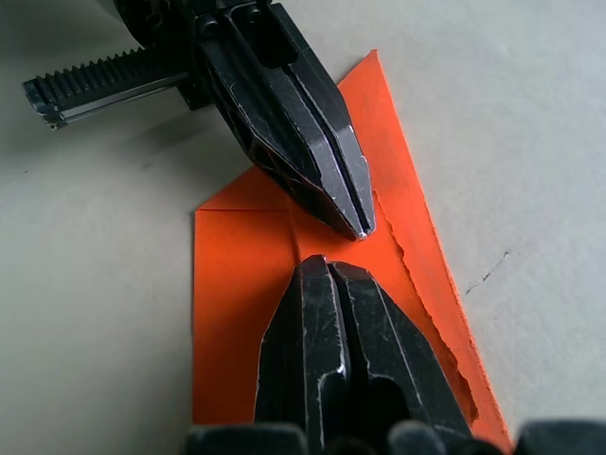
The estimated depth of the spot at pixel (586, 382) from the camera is 9.4 cm.
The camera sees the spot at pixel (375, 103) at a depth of 13.9 cm.
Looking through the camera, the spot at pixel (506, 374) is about 9.5 cm away.
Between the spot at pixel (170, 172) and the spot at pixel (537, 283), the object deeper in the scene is the spot at pixel (170, 172).
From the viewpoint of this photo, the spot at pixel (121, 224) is 12.0 cm away.
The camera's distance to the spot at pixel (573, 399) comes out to 9.2 cm.
